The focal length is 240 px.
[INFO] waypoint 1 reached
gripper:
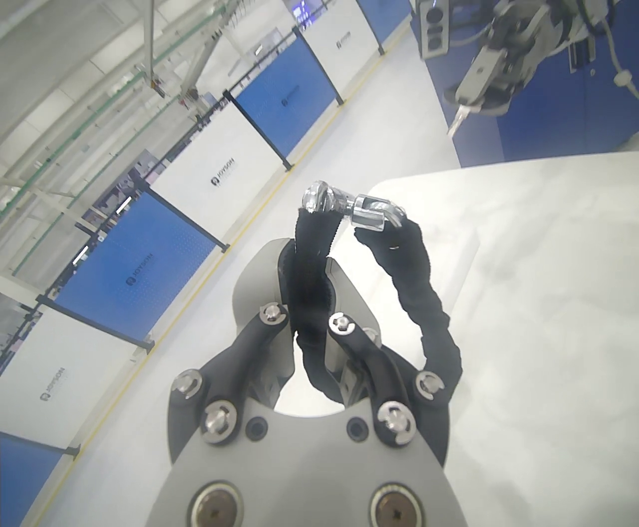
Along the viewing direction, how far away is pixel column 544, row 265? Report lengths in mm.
329 mm
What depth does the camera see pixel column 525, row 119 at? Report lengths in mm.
767 mm
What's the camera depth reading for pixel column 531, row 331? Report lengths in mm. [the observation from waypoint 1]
297 mm
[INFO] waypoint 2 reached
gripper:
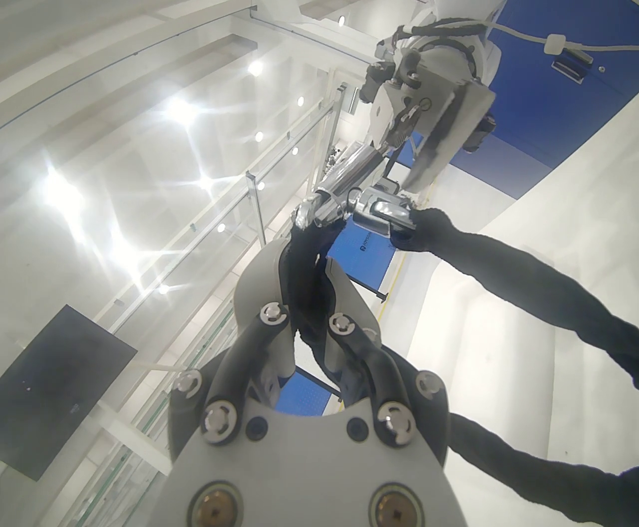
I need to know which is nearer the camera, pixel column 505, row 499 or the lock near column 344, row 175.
the lock near column 344, row 175
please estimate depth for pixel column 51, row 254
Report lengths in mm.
2738 mm
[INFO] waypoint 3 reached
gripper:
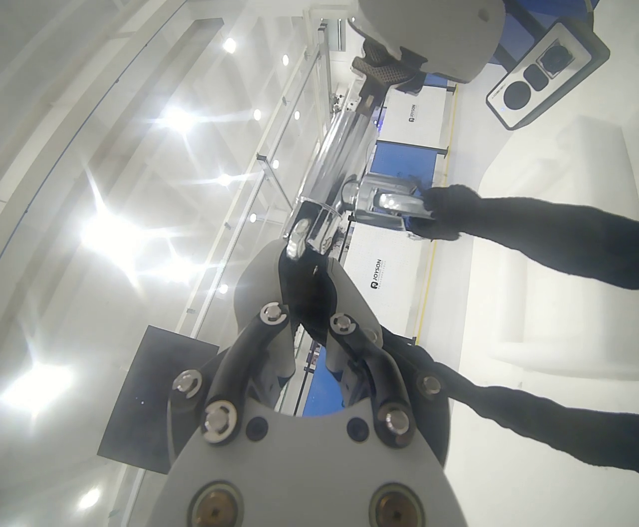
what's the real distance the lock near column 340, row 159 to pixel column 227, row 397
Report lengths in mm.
94 mm
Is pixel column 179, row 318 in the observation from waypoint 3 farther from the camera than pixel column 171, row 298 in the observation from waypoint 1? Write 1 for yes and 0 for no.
1
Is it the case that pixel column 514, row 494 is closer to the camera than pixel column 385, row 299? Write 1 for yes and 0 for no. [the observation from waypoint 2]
1
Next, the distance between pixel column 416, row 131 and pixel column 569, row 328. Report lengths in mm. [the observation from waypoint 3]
4308 mm
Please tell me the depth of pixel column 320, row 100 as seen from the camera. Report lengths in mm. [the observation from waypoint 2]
5095 mm
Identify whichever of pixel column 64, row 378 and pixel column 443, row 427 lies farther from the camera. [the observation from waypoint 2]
pixel column 64, row 378
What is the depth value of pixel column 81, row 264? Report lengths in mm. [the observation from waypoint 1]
2299 mm
